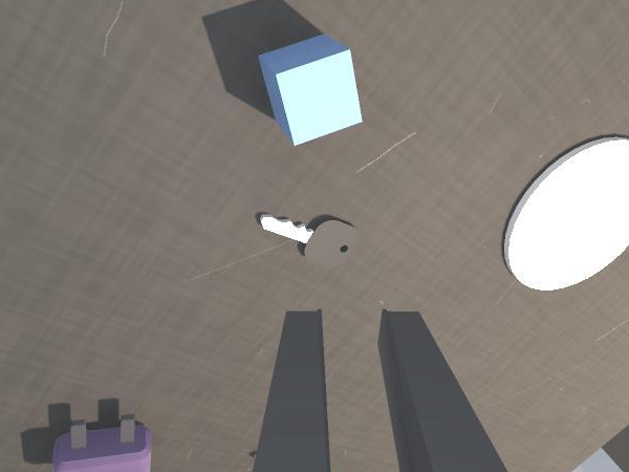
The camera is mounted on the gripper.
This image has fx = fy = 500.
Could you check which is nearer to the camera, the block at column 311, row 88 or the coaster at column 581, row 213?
block

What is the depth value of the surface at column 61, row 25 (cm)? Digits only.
15.5

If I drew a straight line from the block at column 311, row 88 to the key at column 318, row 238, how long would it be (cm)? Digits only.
8.0

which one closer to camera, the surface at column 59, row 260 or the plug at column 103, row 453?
surface at column 59, row 260

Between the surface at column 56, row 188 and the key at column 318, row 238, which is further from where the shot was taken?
key at column 318, row 238

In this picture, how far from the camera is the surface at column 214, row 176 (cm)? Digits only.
19.9

